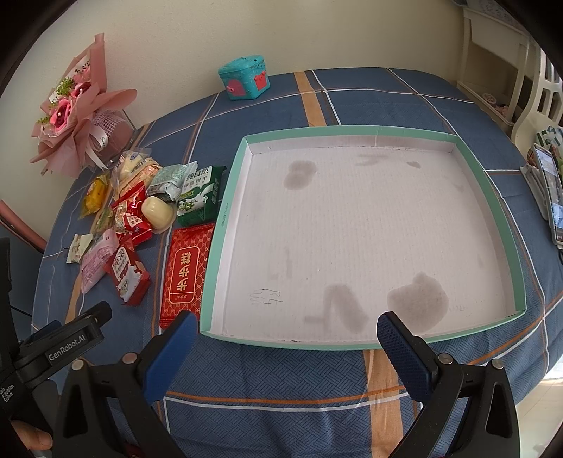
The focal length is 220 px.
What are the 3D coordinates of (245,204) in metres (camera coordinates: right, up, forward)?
(-0.043, 0.047, 0.232)

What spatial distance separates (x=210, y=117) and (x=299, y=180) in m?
0.274

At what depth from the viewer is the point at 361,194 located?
0.209m

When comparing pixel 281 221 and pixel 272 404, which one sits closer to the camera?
pixel 272 404

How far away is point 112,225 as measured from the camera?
26.9 centimetres

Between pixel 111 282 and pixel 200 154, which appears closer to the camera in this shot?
pixel 111 282

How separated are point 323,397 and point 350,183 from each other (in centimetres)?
20.5

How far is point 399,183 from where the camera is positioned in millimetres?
208

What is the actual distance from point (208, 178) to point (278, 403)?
0.241m

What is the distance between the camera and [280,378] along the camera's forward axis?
14.9 cm

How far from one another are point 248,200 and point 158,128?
405 mm

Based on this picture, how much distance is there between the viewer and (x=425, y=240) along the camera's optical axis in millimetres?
175

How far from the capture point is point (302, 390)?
141mm

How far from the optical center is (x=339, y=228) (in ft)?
0.649

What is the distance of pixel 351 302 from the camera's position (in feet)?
0.549

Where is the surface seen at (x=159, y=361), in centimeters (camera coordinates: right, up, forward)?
(-4.8, -4.3, 6.4)

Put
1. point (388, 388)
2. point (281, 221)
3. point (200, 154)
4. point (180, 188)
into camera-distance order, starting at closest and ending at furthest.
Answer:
point (388, 388) < point (281, 221) < point (180, 188) < point (200, 154)

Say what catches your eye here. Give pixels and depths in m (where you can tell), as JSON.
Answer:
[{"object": "tabletop", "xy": [352, 105], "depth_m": 0.289}, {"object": "tray", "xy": [489, 197]}]
